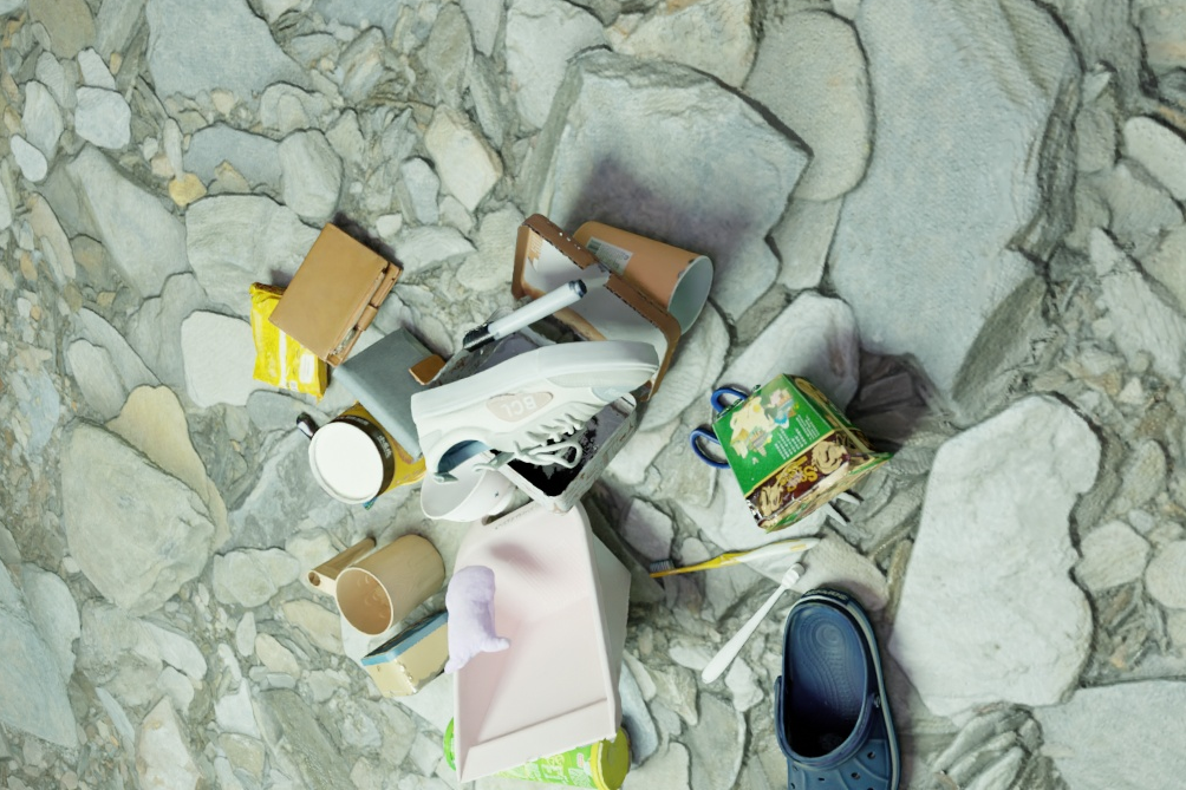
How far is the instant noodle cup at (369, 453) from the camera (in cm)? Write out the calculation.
Edges: (298, 419), (423, 475)
Actual size across the view ~ 15.0 cm
Apparent size = sqrt((423 - 298)**2 + (475 - 419)**2) = 137 px
Focal length ~ 1080 px
Distance = focal length * actual size / apparent size = 1080 * 15.0 / 137 = 118.2 cm
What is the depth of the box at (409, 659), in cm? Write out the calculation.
Edges: (364, 669), (447, 614)
Actual size across the view ~ 11.3 cm
Apparent size = sqrt((447 - 364)**2 + (669 - 614)**2) = 100 px
Distance = focal length * actual size / apparent size = 1080 * 11.3 / 100 = 122.0 cm
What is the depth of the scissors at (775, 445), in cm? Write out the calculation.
Edges: (725, 384), (829, 501)
Actual size across the view ~ 14.5 cm
Apparent size = sqrt((829 - 725)**2 + (501 - 384)**2) = 157 px
Distance = focal length * actual size / apparent size = 1080 * 14.5 / 157 = 99.7 cm
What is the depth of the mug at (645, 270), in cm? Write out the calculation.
Edges: (584, 223), (694, 323)
Actual size across the view ~ 13.7 cm
Apparent size = sqrt((694 - 584)**2 + (323 - 223)**2) = 149 px
Distance = focal length * actual size / apparent size = 1080 * 13.7 / 149 = 99.3 cm
